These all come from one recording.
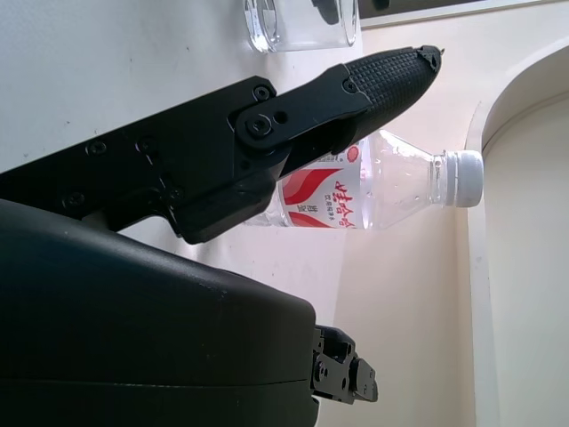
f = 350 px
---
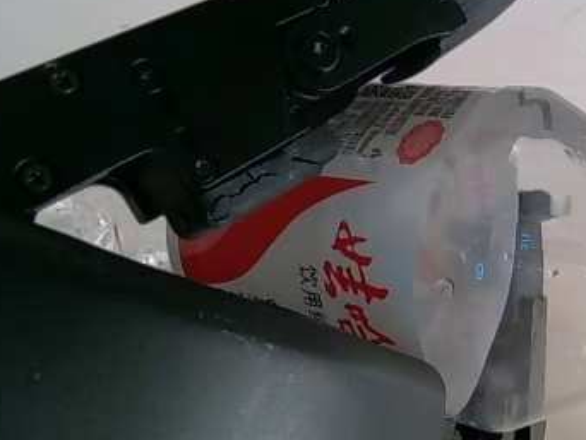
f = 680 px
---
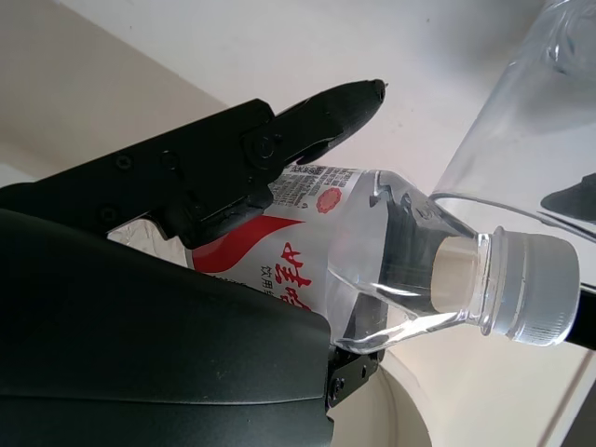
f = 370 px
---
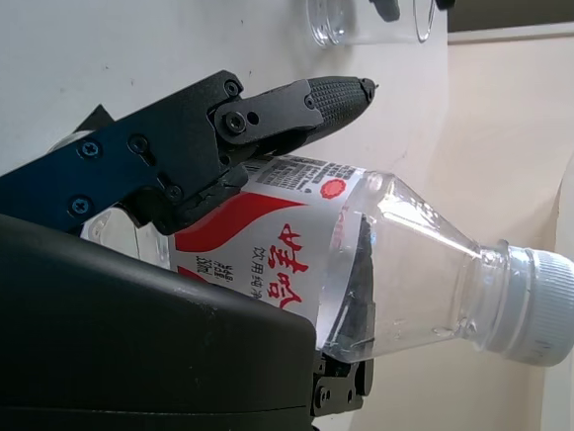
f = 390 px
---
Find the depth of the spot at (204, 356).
Approximately 6.4 cm.
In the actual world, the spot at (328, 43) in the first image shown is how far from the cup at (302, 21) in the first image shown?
Roughly 2.8 cm in a straight line.
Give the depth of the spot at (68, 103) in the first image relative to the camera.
Depth: 15.1 cm.
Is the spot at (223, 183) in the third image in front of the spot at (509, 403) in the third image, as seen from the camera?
Yep
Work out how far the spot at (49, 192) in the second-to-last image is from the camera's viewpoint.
Around 6.6 cm.
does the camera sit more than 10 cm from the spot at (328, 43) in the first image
Yep
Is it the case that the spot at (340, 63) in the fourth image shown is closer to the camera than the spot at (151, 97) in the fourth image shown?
Nope
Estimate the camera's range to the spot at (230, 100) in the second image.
I'd say 8.5 cm.
